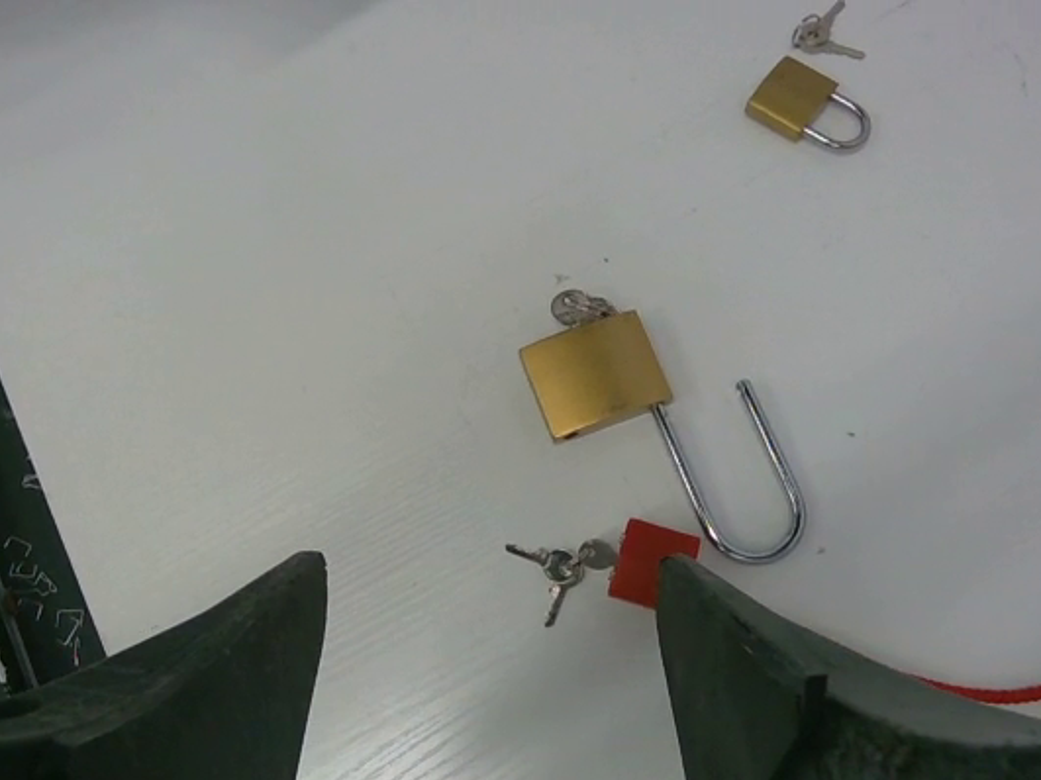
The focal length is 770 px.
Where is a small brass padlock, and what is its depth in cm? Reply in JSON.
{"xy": [793, 93], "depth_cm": 37.7}
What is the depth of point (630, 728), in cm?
31.2
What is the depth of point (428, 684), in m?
0.323
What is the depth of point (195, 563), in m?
0.345
